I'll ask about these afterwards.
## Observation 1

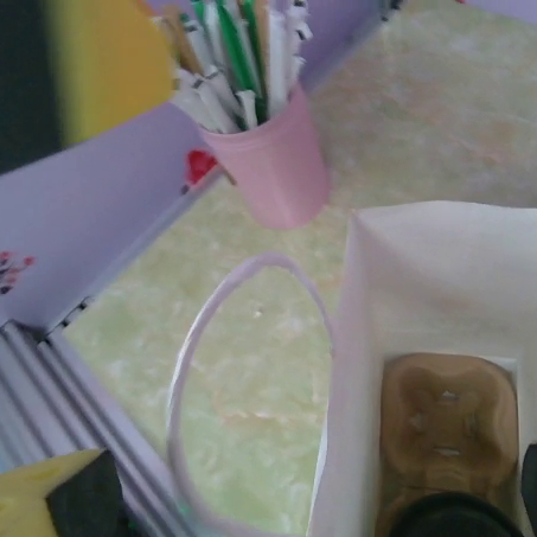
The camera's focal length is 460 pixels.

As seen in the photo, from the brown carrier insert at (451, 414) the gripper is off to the left.
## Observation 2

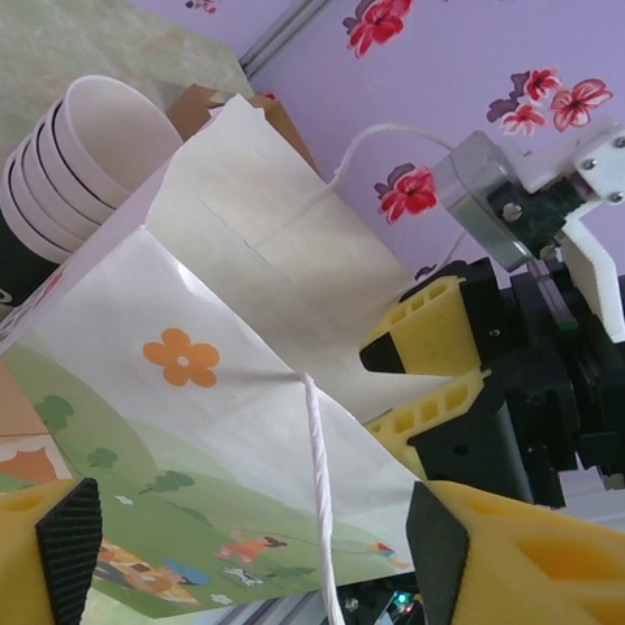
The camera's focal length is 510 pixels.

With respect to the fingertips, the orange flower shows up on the left side of the frame.
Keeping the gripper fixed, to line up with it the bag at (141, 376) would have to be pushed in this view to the right.
